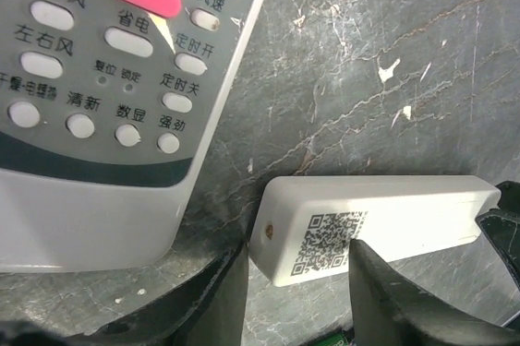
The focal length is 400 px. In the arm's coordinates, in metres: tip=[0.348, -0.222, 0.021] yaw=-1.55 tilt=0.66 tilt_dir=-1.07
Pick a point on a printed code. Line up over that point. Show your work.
Printed code: pixel (332, 228)
Going straight down, the gripper lands at: (296, 246)
Offset right in the image ≈ 0.008 m
Offset up in the image ≈ 0.010 m
Image right, in the arm's axes = (cos(yaw), sin(yaw)) = (cos(-1.55), sin(-1.55)) = (0.021, -1.000)
Image up, in the arm's axes = (-sin(yaw), cos(yaw)) = (1.000, 0.021)
Move = offset right × image right + offset up × image up = 0.008 × (0.021, -1.000) + 0.010 × (1.000, 0.021) = (0.010, -0.008) m
Target = tip + move = (0.348, -0.222) + (0.010, -0.008) = (0.358, -0.230) m
Distance to move = √(0.010² + (-0.008)²) = 0.013 m
Already lined up (within 0.02 m)? 0.013 < 0.02, so yes
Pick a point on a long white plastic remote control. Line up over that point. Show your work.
Long white plastic remote control: pixel (90, 59)
Going straight down, the gripper lands at: (296, 246)
Offset right in the image ≈ -0.052 m
Offset up in the image ≈ 0.078 m
Image right, in the arm's axes = (cos(yaw), sin(yaw)) = (cos(-1.55), sin(-1.55)) = (0.021, -1.000)
Image up, in the arm's axes = (-sin(yaw), cos(yaw)) = (1.000, 0.021)
Move = offset right × image right + offset up × image up = -0.052 × (0.021, -1.000) + 0.078 × (1.000, 0.021) = (0.077, 0.054) m
Target = tip + move = (0.348, -0.222) + (0.077, 0.054) = (0.425, -0.168) m
Distance to move = √(0.077² + 0.054²) = 0.094 m
Already lined up (within 0.02 m)? 0.094 ≥ 0.02, so no
